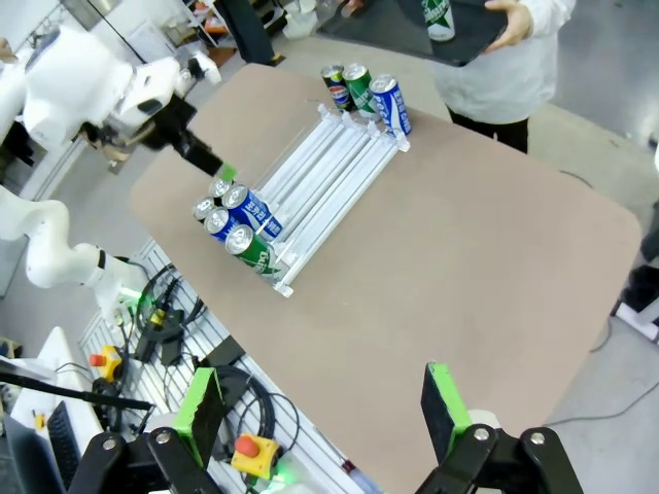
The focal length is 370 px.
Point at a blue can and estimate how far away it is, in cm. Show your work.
Pixel: (385, 90)
Edge pixels: (378, 110), (403, 101)
Span in pixels = √((403 - 378)² + (110 - 101)²) = 27 px
True span ≈ 4.9 cm
Distance from the camera = focal length · true span / span in pixels = 370 · 4.9 / 27 = 67.1 cm
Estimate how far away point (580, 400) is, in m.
1.110
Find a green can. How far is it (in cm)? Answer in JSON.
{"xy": [355, 74], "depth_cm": 66.4}
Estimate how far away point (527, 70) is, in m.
0.693
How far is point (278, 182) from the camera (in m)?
0.792
